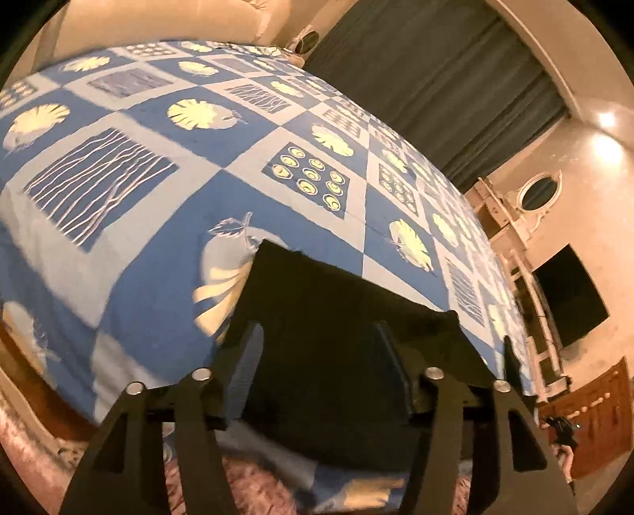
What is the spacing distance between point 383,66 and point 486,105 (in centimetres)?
145.0

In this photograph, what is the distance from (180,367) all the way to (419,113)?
11.020 feet

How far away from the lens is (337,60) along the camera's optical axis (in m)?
2.17

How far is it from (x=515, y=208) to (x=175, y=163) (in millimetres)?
3425

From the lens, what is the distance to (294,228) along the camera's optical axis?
31.5 centimetres

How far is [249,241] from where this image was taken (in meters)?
0.26

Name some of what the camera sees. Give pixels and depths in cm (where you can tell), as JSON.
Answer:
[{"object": "blue patterned bedsheet", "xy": [159, 159], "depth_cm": 24.5}, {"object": "black pants", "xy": [337, 337]}, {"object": "wall", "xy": [601, 138]}]

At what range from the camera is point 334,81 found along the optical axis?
236.9 centimetres

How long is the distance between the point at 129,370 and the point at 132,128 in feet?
1.09

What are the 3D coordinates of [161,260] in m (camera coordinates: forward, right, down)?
(0.189, -0.139, -0.007)

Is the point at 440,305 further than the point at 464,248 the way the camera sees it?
No

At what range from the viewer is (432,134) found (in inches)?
102.46

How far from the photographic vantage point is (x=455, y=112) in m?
2.30

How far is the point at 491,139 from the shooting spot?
2.39 m

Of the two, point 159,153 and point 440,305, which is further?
point 440,305

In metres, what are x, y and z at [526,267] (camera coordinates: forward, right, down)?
(1.689, 2.003, 0.003)

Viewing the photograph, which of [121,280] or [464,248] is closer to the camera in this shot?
[121,280]

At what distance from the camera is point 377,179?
0.60 metres
